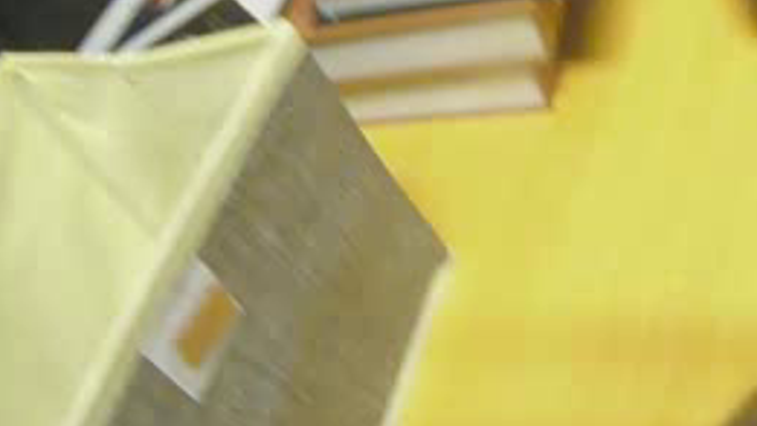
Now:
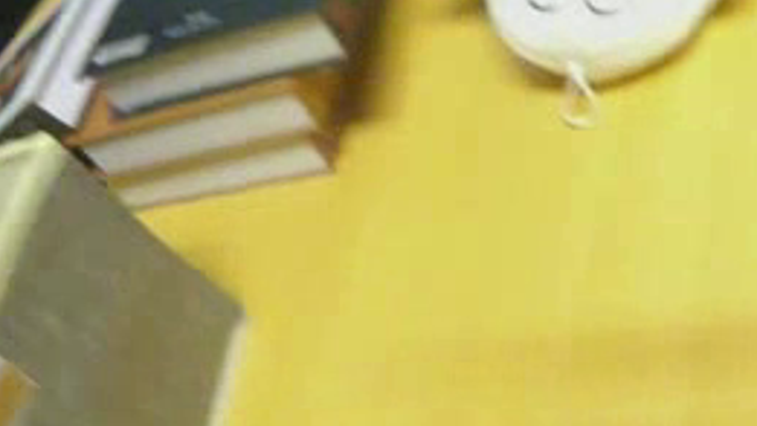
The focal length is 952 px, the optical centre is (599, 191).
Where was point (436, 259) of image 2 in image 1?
[670, 214]
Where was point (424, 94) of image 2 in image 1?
[651, 40]
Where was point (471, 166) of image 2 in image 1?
[705, 120]
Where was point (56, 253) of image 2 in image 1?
[283, 158]
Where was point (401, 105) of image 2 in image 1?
[626, 50]
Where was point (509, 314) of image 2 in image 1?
[753, 279]
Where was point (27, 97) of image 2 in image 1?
out of view
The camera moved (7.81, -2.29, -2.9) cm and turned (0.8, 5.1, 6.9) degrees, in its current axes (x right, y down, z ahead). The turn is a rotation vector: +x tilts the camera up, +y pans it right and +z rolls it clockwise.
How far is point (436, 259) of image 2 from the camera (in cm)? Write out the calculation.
In image 1: (670, 214)
Lens distortion: too large to triangulate
Depth ≈ 47.8 cm
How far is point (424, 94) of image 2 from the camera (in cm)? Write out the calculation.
In image 1: (651, 40)
Lens distortion: too large to triangulate
Depth ≈ 56.7 cm
